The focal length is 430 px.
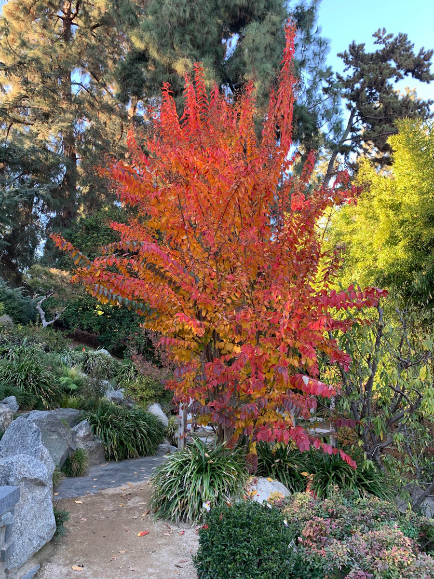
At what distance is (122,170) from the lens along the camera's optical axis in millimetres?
4309

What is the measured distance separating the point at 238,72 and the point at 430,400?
12147 mm

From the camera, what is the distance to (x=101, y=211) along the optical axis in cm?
1481

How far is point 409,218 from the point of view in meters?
8.09

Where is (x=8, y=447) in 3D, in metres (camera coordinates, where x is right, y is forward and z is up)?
(-2.15, 4.45, -1.63)

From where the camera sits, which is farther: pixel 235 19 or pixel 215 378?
pixel 235 19

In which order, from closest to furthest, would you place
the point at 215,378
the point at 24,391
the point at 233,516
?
the point at 233,516, the point at 215,378, the point at 24,391

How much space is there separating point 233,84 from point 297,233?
11.1 m

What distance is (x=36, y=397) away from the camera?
750 cm

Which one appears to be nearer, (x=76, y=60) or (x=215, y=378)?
(x=215, y=378)

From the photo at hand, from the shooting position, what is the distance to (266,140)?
485 centimetres

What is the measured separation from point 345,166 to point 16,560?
47.9ft

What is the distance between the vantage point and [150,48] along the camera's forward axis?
13.0 metres

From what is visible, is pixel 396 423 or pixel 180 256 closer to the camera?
pixel 180 256

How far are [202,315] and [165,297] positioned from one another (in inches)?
15.9

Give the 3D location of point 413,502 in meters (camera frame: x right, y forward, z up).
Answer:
(2.34, 5.14, -2.53)

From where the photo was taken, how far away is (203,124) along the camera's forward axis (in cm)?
533

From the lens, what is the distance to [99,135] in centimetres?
1755

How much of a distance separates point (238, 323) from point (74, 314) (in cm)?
1057

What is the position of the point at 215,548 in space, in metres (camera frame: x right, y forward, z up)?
(-0.01, 2.92, -1.75)

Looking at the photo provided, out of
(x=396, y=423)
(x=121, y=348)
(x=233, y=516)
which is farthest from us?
(x=121, y=348)

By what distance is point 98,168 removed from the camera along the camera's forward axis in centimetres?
502

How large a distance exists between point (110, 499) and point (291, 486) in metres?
2.07
